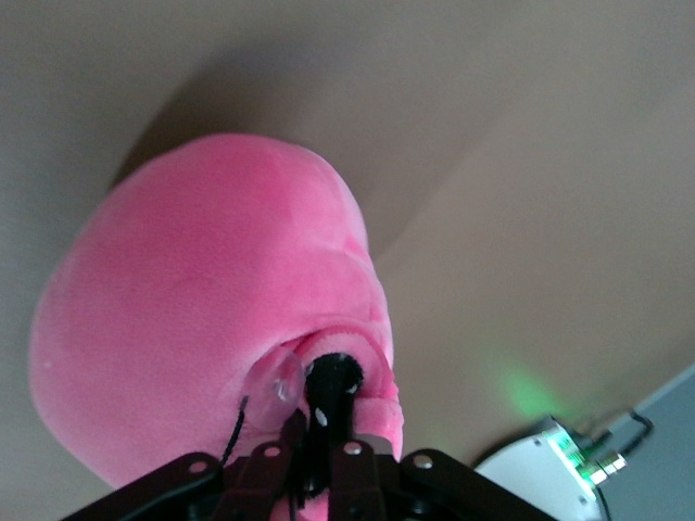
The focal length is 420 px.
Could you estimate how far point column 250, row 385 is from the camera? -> Approximately 13.7 cm
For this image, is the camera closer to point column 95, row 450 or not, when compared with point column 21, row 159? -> Yes
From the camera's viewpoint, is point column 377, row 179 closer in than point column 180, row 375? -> No
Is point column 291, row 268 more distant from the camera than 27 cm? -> No
